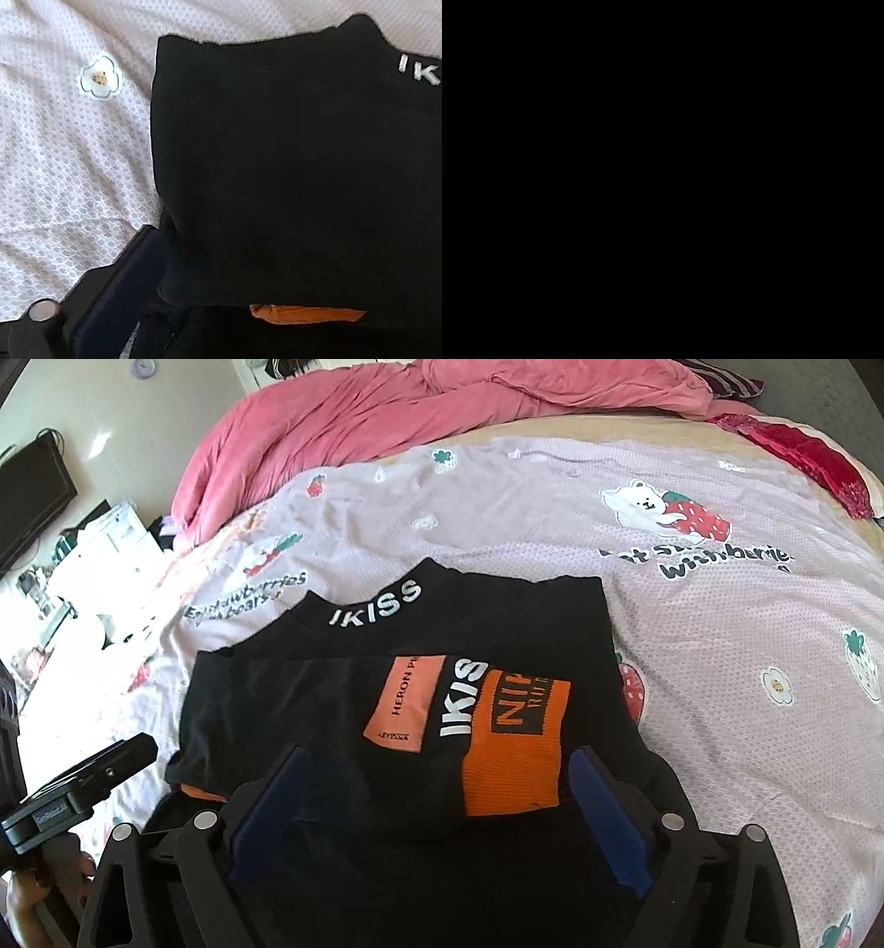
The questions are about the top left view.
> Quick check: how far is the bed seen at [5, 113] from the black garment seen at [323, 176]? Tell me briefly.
About 20.3 cm, straight-line.
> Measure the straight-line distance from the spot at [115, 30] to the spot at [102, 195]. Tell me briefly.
Roughly 13.3 cm in a straight line.
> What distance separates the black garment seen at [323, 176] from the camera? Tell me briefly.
The camera is 20.5 cm from the black garment seen at [323, 176].
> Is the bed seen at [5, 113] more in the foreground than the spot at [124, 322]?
No
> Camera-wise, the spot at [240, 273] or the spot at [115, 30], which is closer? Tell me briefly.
The spot at [240, 273] is closer.
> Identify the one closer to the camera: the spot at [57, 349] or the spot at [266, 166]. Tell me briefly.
Going with the spot at [57, 349].
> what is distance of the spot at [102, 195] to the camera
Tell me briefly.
Approximately 20.4 cm.
